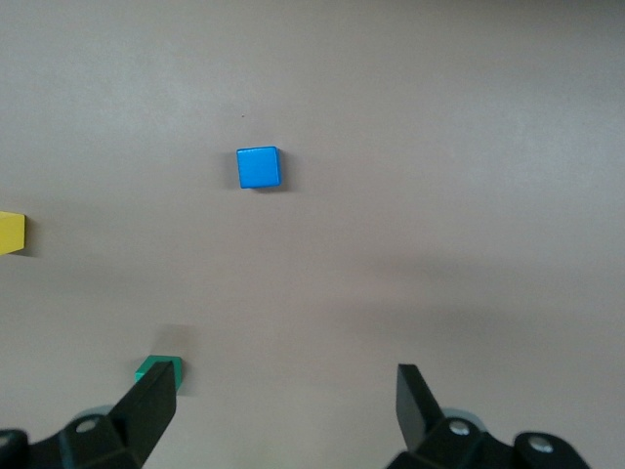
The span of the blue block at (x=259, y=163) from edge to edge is 5 centimetres.
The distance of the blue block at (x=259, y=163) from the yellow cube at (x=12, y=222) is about 35 centimetres.
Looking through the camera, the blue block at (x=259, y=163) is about 47 centimetres away.
